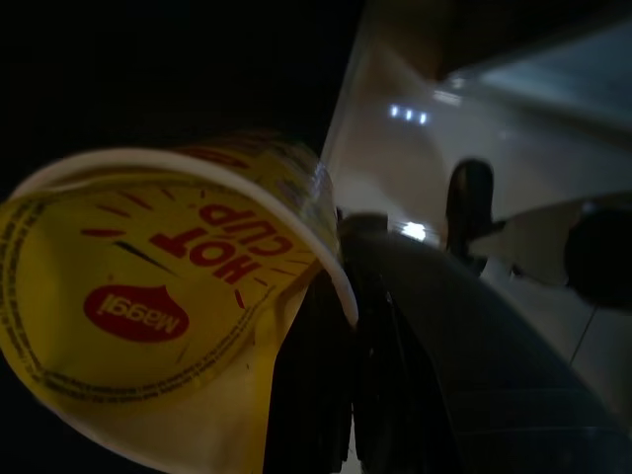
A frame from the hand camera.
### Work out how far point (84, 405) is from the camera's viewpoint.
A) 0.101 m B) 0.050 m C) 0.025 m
A

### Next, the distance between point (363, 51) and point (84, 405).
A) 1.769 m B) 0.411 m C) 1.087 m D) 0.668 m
D

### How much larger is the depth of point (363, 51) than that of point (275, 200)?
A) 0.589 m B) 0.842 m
A

